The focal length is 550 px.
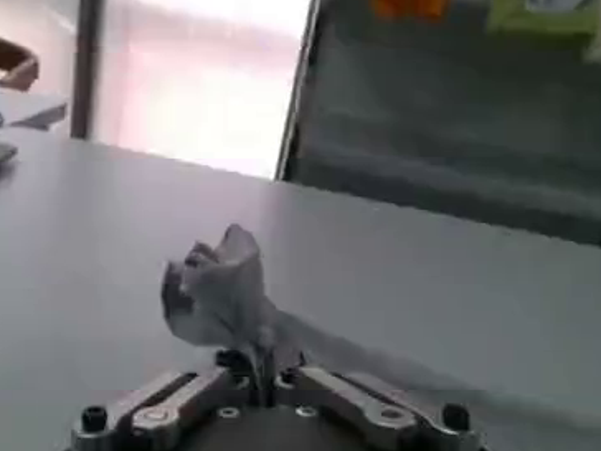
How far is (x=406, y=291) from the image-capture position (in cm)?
43.2

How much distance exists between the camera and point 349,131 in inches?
53.04

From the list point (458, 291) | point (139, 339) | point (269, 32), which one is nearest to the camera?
point (139, 339)

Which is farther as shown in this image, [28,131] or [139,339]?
[28,131]

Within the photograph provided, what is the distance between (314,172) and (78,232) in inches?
45.52

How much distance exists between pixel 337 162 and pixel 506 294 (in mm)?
720

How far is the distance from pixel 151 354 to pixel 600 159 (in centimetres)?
156.8

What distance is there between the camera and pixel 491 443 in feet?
0.93

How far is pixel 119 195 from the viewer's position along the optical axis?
48.6 centimetres

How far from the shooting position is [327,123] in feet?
4.54

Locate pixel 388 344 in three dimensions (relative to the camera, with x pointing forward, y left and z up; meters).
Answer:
(0.350, -0.053, -0.074)

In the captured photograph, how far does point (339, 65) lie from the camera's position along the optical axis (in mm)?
1469

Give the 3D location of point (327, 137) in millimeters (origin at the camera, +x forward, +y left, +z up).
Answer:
(1233, -56, 195)

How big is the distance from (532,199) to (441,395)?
3.224 ft

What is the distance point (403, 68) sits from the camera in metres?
1.47

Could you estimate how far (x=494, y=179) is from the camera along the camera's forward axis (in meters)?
1.22

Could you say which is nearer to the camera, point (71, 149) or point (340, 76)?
point (71, 149)

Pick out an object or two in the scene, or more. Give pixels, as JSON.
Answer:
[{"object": "T-shirt", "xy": [222, 293]}]
